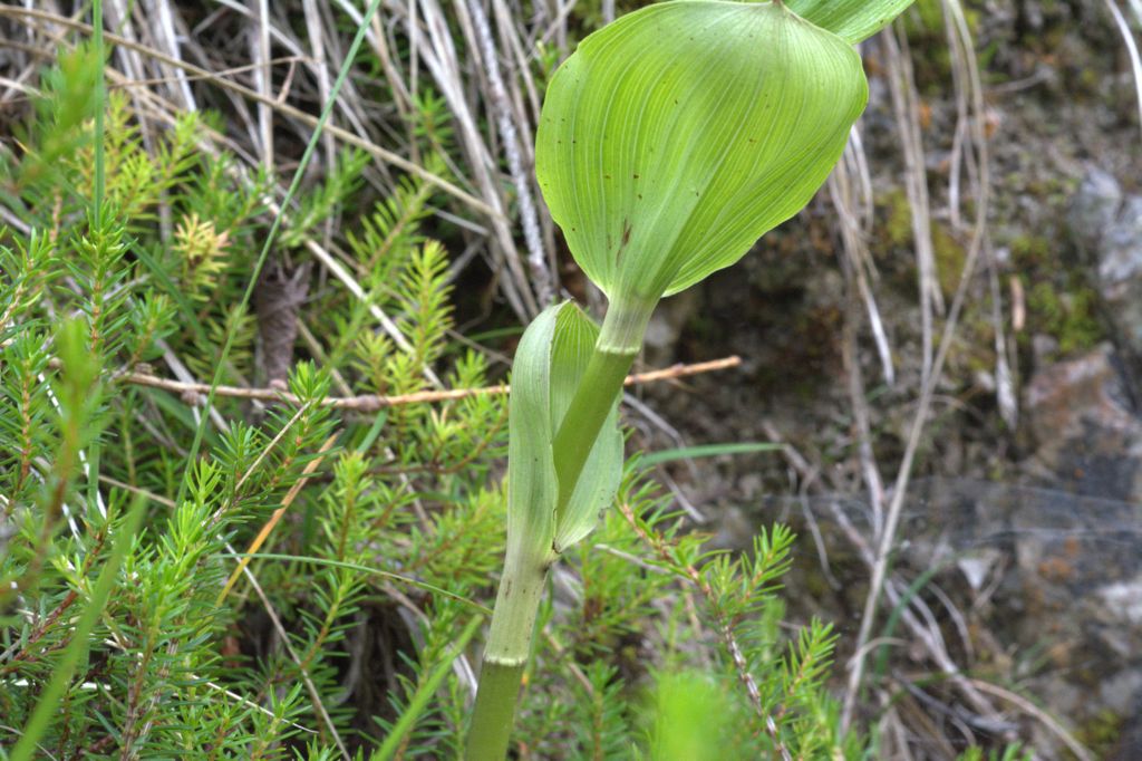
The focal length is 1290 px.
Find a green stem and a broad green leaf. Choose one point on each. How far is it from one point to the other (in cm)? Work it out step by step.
Green stem: pixel (522, 549), depth ≈ 29.4 cm
Broad green leaf: pixel (536, 431), depth ≈ 28.9 cm
Gap across the image ≈ 2.7 cm
Depth gap = 29.4 − 28.9 = 0.5 cm
Total distance = √(gap across the image² + depth gap²) = √(2.7² + 0.5²) = 2.7 cm
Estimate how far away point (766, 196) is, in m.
0.286
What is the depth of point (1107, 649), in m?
0.553
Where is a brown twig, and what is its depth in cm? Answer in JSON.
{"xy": [416, 396], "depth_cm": 38.1}
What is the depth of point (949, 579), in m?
0.569
